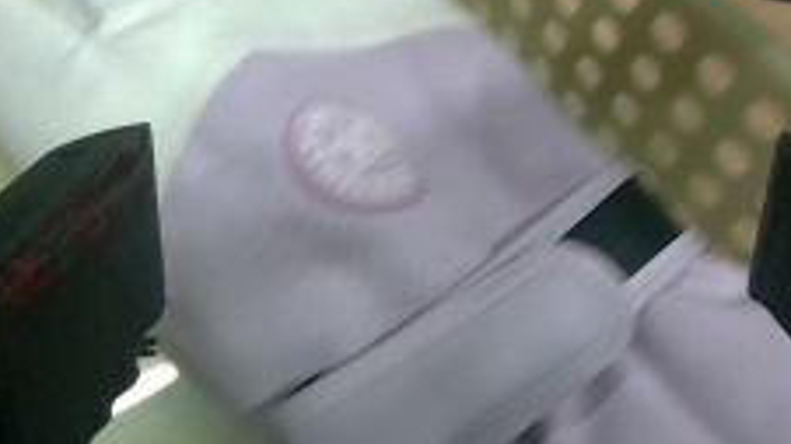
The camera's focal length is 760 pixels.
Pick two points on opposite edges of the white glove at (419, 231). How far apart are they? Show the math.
Physical span ≈ 9.4 cm
Edge pixels: (231, 403), (554, 109)
Span in the image = √((554 − 231)² + (403 − 109)²) = 437 px
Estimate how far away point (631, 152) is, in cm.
20.8
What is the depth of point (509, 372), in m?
0.131
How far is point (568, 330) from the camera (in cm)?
13.6
